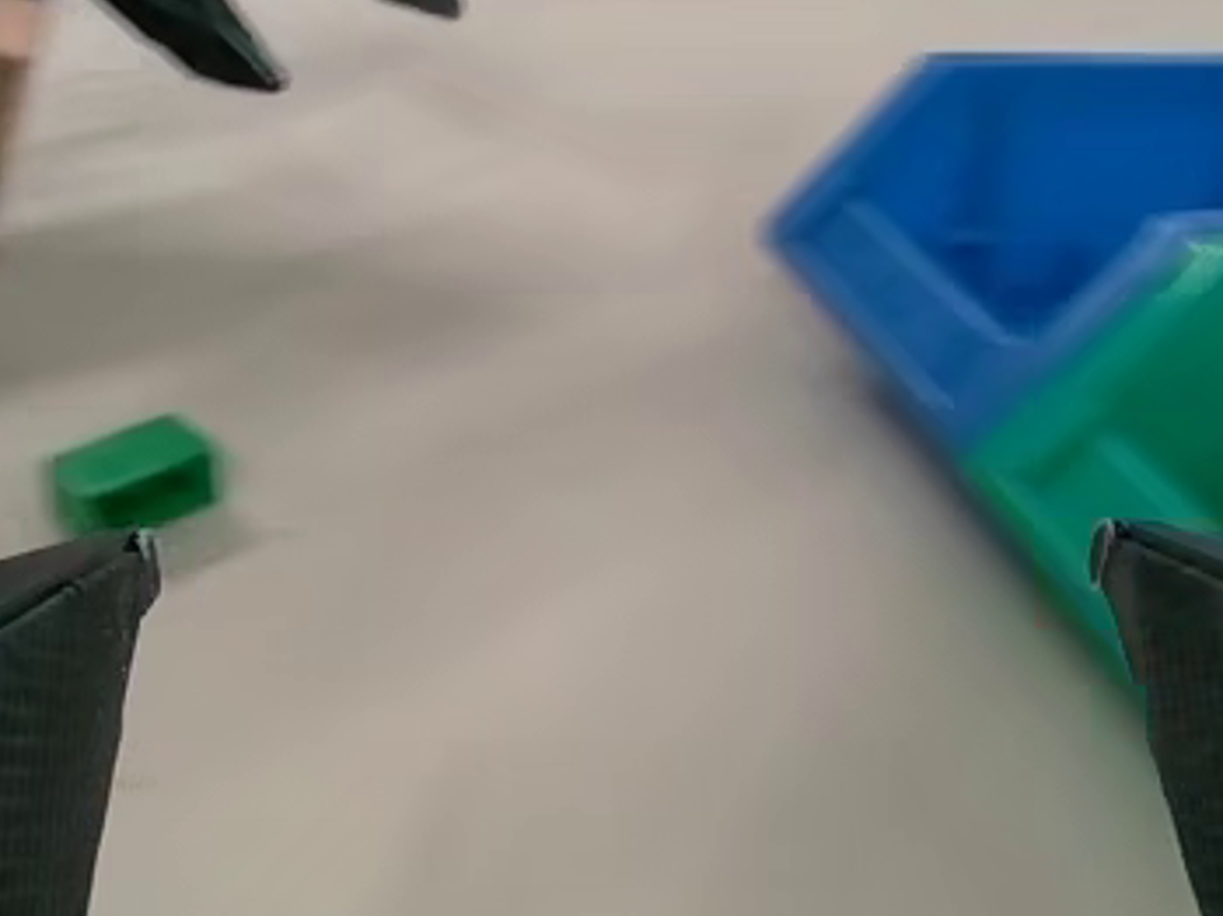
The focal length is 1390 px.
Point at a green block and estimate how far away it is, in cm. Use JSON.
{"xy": [155, 470], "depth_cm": 28.2}
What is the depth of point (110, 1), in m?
0.37
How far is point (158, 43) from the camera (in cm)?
37.0
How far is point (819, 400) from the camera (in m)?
0.35
